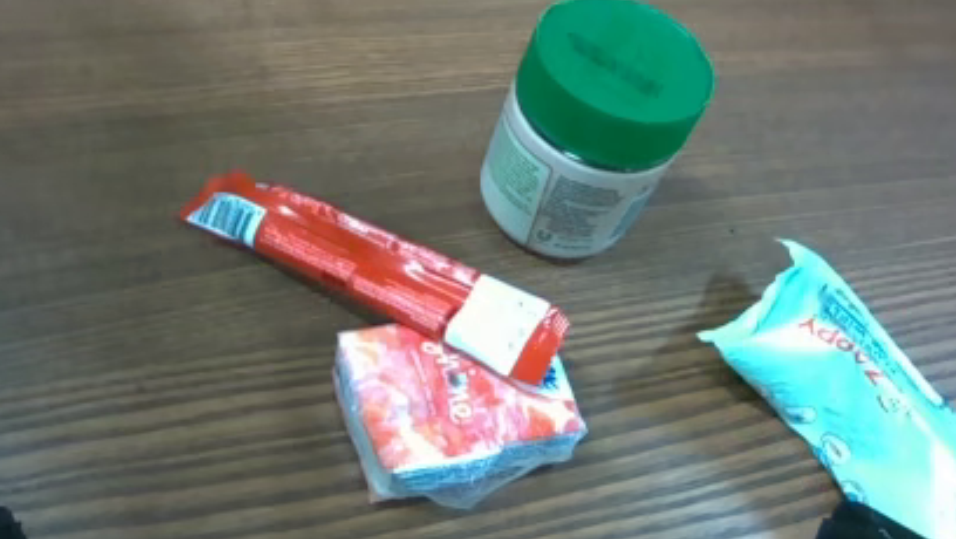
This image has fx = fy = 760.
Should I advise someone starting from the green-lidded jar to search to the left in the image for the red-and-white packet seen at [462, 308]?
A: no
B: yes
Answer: B
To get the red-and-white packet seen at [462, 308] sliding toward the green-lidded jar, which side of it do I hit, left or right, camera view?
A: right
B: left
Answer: B
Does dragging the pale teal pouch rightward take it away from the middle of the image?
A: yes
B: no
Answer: A
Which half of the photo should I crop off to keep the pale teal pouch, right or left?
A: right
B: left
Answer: B
